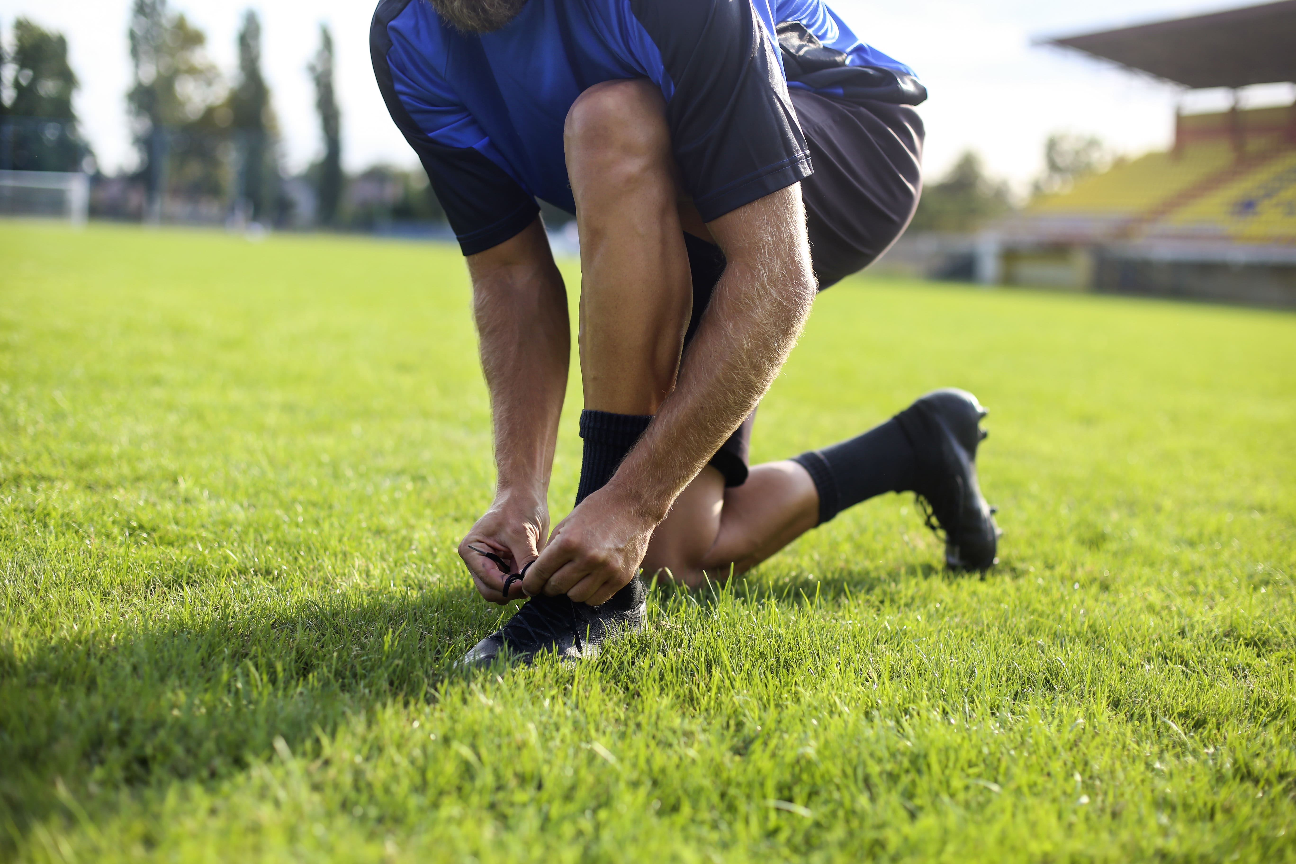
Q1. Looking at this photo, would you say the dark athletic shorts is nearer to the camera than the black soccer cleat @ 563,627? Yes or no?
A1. no

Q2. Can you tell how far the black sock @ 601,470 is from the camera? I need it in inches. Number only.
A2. 41.2

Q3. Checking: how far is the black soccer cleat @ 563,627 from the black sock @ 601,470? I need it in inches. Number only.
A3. 5.8

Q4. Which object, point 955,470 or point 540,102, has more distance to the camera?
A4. point 955,470

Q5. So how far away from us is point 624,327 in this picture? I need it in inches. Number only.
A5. 40.5

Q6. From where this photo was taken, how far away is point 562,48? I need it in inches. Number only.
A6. 43.2

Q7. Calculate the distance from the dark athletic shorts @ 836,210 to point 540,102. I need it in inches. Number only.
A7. 13.4

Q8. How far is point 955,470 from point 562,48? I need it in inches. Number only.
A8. 26.5

